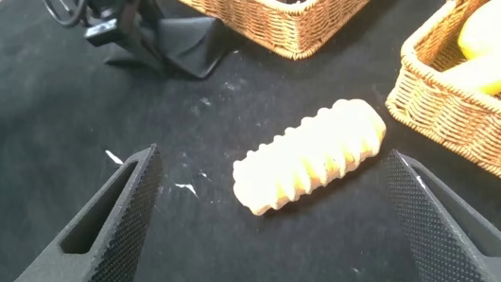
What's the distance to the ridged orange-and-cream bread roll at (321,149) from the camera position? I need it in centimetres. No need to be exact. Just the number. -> 26
